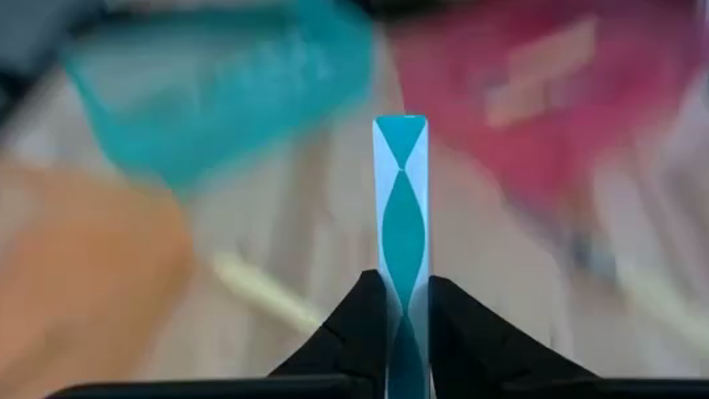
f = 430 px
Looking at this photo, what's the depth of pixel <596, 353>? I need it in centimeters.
25.4 centimeters
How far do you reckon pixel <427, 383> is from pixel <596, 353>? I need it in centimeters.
22.2 centimeters
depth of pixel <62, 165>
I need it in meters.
0.421 meters
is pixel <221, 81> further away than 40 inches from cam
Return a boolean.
false
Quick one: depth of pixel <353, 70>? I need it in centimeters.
39.7 centimeters
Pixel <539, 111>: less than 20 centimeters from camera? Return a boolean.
false
